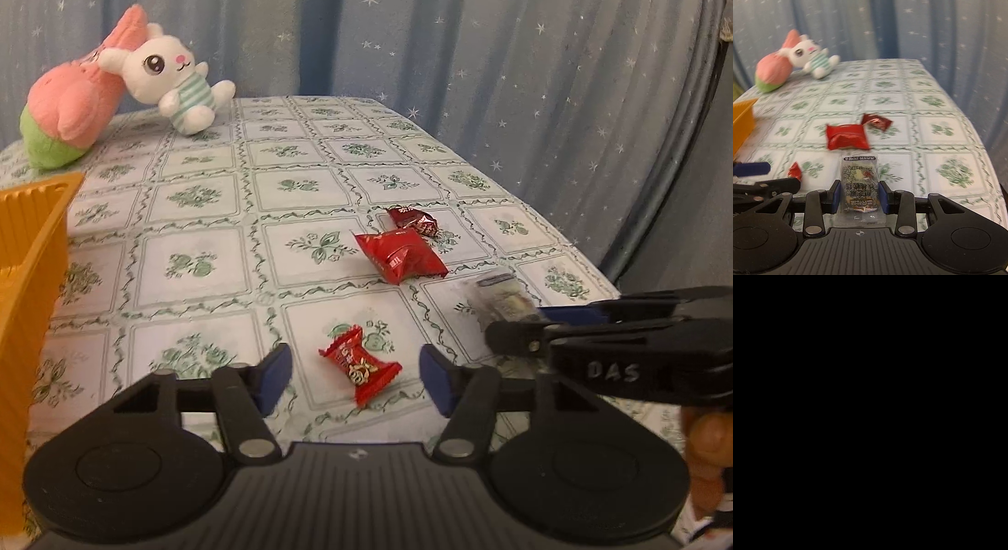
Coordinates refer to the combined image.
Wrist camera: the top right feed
Input: Out of the point at (780, 93) and the point at (856, 209), which one is the farther away?
Output: The point at (780, 93).
Input: Would the point at (773, 99) be farther from the viewpoint than the point at (863, 242)?
Output: Yes.
Input: The point at (924, 75) or the point at (802, 31): which one is farther away from the camera?
Output: The point at (802, 31).
Input: Where along the depth axis is the point at (745, 61), counting from the camera (centimeters)?
Output: Approximately 90.8 centimeters.
Input: I want to know how far the point at (863, 242) is from the point at (856, 209). (in centimeters)
Output: Approximately 7.9 centimeters.
